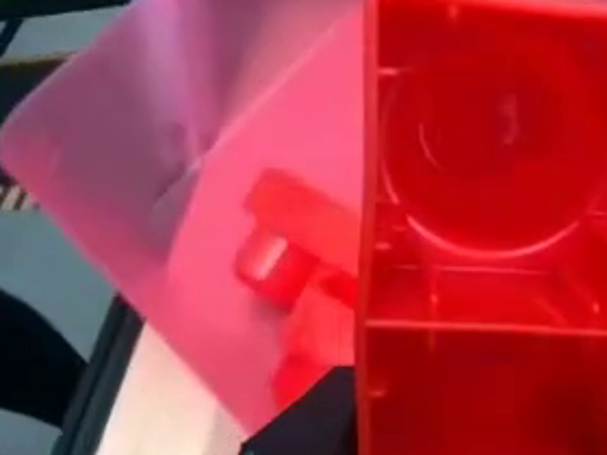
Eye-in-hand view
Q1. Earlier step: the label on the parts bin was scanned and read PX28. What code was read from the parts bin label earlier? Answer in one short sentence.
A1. The label read PX28.

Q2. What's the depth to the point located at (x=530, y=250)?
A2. 7.2 cm.

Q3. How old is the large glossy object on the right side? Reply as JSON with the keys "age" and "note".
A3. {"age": null, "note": "The photo can't show how old it is."}

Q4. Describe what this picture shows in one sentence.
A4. A blurry close-up shows a glossy red plastic object with a round recess in front of a pink sheet with smaller red pieces on it.

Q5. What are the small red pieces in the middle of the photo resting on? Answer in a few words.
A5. A pink sheet

